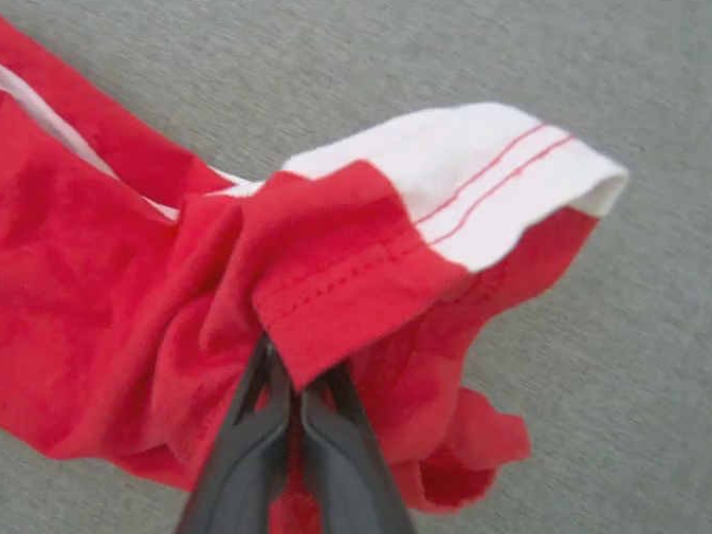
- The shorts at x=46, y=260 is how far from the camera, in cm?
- I'd estimate 17.2 centimeters.
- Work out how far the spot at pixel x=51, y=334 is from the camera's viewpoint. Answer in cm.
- 17.0 centimeters or so.
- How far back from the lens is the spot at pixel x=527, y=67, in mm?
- About 244 millimeters from the camera.
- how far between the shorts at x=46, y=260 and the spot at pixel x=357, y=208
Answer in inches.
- ~5.3 inches
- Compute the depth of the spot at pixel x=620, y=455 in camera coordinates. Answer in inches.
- Its depth is about 7.8 inches.
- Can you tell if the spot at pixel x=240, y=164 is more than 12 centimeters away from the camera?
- Yep.
